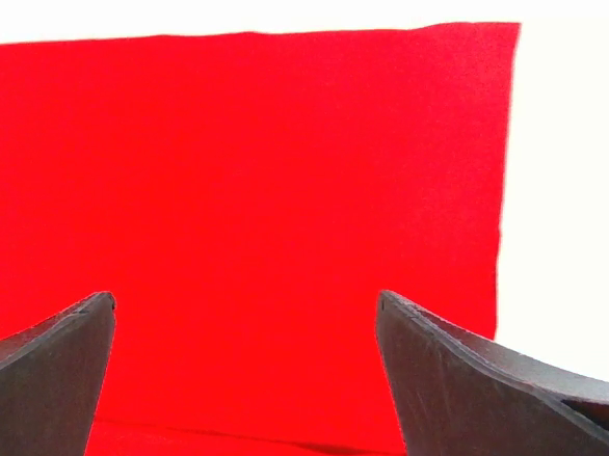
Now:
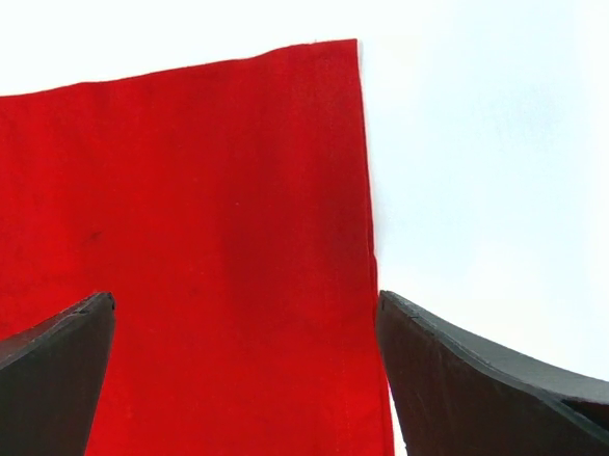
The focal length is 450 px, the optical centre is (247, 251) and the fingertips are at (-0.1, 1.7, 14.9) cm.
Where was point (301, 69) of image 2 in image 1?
[458, 47]
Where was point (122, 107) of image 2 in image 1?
[278, 61]
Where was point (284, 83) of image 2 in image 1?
[439, 57]
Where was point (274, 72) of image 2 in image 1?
[431, 46]
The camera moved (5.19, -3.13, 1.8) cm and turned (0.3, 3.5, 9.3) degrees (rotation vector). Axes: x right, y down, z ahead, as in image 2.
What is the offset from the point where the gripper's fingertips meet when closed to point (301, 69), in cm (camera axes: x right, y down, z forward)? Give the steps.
In image 1: (458, 47)
Lens distortion: small
Without the rotation = (458, 47) rotated by (-0.3, -3.5, -9.3) degrees = (391, 26)
Parallax in x = 391 - 301 = 90 px
Pixels from centre = 391 - 247 = 144 px
Depth = (focal length * move right - pixels from centre * move ahead) / parallax = (450 * 5.19 - 144 * 1.8) / 90 = (2335.5 - 259.2) / 90 = 2076.3 / 90 = 23.1 cm
Right of the camera = (x - centre x) * depth / focal length = (301 - 247) * 23.1 / 450 = 2.8 cm
Down from the camera = (y - centre y) * depth / focal length = (69 - 251) * 23.1 / 450 = -9.3 cm
Offset = (right, down, depth) - fingertips = (2.8, -9.3, 23.1) - (-0.1, 1.7, 14.9) = (2.9, -11.0, 8.2) cm
Between the fingers? no
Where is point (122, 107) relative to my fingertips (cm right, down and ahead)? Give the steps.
In image 1: (278, 61)
Lens distortion: small
Without the rotation = (278, 61) rotated by (-0.3, -3.5, -9.3) degrees = (220, 64)
Parallax in x = 220 - 122 = 98 px
Pixels from centre = 220 - 247 = -27 px
Depth = (focal length * move right - pixels from centre * move ahead) / parallax = (450 * 5.19 - (-27) * 1.8) / 98 = (2335.5 - (-48.6)) / 98 = 2384.1 / 98 = 24.3 cm
Right of the camera = (x - centre x) * depth / focal length = (122 - 247) * 24.3 / 450 = -6.8 cm
Down from the camera = (y - centre y) * depth / focal length = (107 - 251) * 24.3 / 450 = -7.8 cm
Offset = (right, down, depth) - fingertips = (-6.8, -7.8, 24.3) - (-0.1, 1.7, 14.9) = (-6.7, -9.5, 9.4) cm
Between the fingers? no
